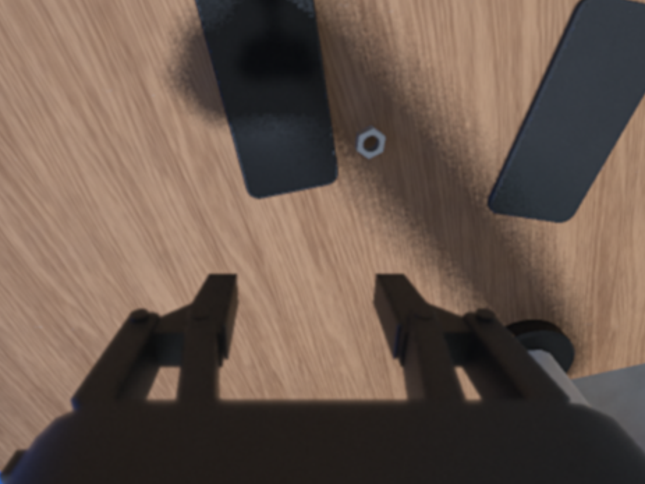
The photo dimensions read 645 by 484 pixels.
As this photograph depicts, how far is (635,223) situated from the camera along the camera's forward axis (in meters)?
0.393

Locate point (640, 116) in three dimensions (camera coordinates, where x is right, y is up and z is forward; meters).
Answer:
(0.234, 0.092, 0.344)

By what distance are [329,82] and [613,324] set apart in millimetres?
374

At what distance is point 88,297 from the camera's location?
1.210 ft

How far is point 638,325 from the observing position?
0.456m

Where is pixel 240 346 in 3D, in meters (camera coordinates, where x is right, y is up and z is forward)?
(-0.084, -0.105, 0.416)

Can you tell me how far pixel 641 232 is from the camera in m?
0.398

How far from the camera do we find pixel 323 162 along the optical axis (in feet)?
1.062

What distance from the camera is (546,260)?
15.84 inches

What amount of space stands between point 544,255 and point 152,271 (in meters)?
0.349

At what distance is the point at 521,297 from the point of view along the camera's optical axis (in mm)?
422

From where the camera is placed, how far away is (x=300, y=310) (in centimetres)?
40.1

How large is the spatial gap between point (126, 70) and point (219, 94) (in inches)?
2.53

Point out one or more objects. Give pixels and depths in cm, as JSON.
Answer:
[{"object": "phone", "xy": [270, 73], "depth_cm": 28.9}, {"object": "nut", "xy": [375, 147], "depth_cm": 32.6}]
